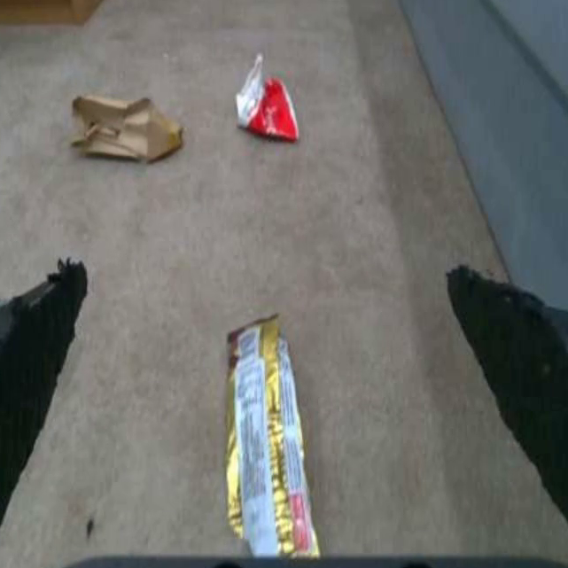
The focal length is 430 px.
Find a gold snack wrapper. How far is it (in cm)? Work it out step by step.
Location: (268, 439)
Endpoints: (227, 446), (302, 435)
Apparent size = sqrt((302 - 227)^2 + (446 - 435)^2) = 76 px
Physical size ≈ 7.0 cm
Depth = focal length * physical size / apparent size = 430 * 7.0 / 76 = 39.6 cm
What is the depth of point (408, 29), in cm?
99.3
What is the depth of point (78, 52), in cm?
99.5
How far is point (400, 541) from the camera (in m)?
0.353
